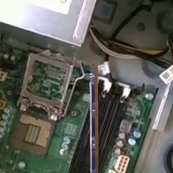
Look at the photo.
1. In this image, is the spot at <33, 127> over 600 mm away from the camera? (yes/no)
no
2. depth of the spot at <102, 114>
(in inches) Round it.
15
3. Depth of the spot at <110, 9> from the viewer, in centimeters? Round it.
39
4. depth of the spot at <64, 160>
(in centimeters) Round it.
39
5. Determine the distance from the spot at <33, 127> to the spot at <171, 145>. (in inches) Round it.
6
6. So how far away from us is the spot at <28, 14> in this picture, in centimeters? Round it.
24
